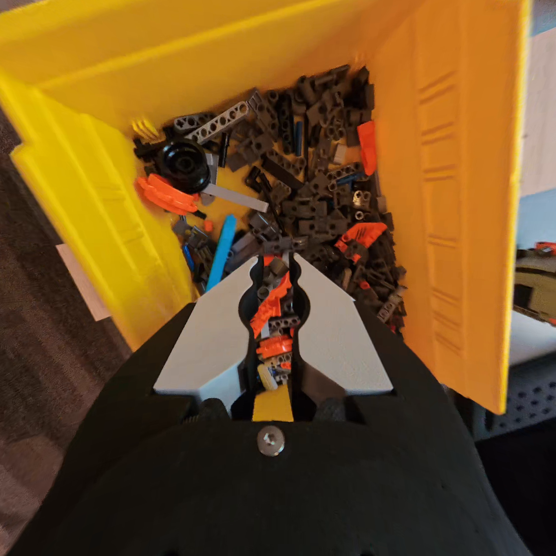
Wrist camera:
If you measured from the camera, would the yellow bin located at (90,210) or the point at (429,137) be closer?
the yellow bin located at (90,210)
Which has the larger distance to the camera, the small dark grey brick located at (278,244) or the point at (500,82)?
the small dark grey brick located at (278,244)
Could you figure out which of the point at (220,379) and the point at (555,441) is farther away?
the point at (555,441)
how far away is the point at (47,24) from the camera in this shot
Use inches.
approx. 3.1 inches
